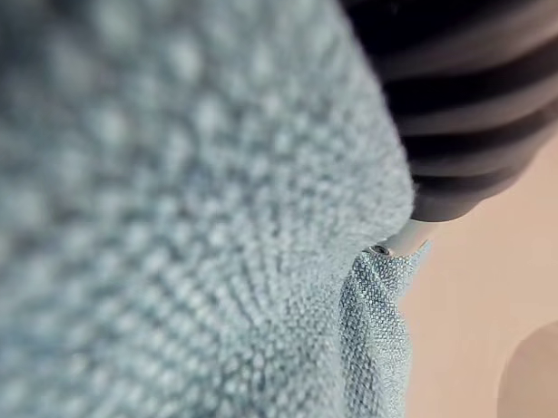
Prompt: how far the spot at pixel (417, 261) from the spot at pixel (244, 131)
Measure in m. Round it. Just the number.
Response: 0.11

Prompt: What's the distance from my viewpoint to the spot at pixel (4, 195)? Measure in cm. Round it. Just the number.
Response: 3

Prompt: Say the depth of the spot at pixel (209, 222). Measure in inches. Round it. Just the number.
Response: 2

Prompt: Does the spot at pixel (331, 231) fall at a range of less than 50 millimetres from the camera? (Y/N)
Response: N

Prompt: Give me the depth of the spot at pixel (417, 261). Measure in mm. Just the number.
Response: 123

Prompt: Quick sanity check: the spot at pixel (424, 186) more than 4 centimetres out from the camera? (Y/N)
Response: Y

